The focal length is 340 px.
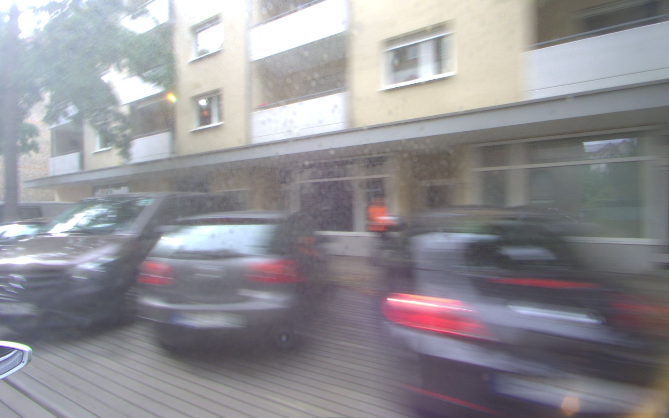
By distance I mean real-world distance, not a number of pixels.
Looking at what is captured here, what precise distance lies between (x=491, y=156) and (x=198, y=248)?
7204 millimetres

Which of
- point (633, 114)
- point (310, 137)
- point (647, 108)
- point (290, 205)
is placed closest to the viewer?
point (647, 108)

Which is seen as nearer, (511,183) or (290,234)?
(290,234)

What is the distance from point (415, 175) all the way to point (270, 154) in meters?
4.39

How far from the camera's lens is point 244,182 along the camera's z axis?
12825 mm

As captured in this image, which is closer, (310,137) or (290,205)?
(310,137)

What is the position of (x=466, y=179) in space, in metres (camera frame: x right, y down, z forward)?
(3.32, -0.87, 8.67)

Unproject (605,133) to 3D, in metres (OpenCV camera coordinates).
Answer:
(5.69, -1.66, 7.20)

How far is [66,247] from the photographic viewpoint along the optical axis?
4307 millimetres

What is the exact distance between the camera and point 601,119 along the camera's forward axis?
646cm

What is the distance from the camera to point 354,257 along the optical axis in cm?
1018

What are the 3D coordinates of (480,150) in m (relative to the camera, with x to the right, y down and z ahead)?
(3.65, -1.56, 8.56)

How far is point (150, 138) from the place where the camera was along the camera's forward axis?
1524 centimetres

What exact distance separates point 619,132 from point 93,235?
381 inches

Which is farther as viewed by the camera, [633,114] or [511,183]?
[511,183]

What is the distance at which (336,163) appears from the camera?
11.6 metres

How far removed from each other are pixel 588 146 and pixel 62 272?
9.52 metres

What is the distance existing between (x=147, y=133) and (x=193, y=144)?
498 centimetres

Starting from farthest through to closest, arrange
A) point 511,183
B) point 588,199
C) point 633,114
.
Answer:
1. point 511,183
2. point 588,199
3. point 633,114

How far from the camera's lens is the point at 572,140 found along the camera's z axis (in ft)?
25.7

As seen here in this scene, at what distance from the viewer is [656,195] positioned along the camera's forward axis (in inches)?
266

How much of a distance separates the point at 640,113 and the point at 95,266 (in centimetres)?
896

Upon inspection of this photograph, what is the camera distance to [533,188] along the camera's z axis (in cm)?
792
